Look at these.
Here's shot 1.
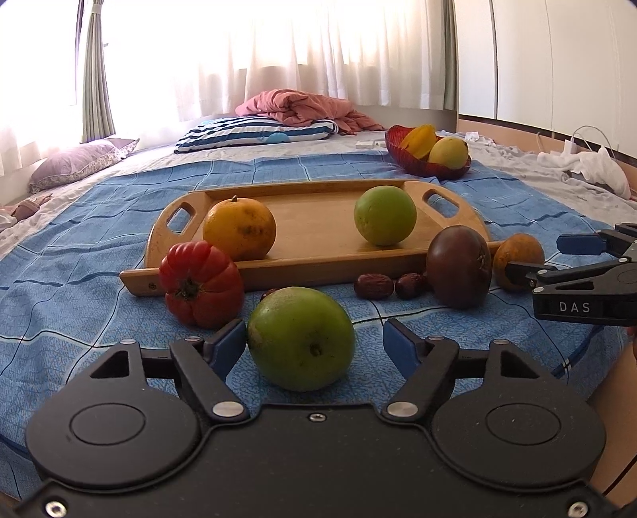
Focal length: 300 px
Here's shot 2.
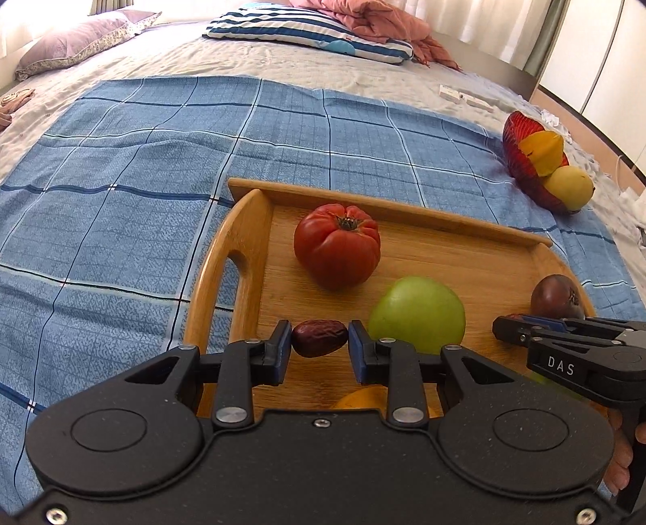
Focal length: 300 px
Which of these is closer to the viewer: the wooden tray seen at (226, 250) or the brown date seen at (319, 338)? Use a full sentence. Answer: Depth-wise, of the wooden tray seen at (226, 250) and the brown date seen at (319, 338), the nearer is the brown date.
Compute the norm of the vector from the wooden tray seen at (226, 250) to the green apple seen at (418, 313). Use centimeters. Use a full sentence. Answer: Between the wooden tray seen at (226, 250) and the green apple seen at (418, 313), the distance is 11.9 centimetres.
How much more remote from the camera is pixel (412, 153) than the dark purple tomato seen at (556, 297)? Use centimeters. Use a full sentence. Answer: Subtracting the depth of the dark purple tomato seen at (556, 297) from that of pixel (412, 153) gives 18.4 centimetres.
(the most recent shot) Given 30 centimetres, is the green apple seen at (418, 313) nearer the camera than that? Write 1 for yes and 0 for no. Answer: 1
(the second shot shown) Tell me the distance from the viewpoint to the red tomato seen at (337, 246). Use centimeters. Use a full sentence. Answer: The distance from the camera to the red tomato seen at (337, 246) is 18.9 centimetres.
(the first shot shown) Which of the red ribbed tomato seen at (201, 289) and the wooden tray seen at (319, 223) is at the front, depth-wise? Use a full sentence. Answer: Out of the red ribbed tomato seen at (201, 289) and the wooden tray seen at (319, 223), closest to the camera is the red ribbed tomato.
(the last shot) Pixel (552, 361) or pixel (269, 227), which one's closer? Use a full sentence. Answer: In the depth comparison of pixel (269, 227) and pixel (552, 361), the closer one is pixel (552, 361).
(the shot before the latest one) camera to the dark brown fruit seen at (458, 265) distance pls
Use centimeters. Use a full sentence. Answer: From the lens, the dark brown fruit seen at (458, 265) is about 19.4 centimetres away.
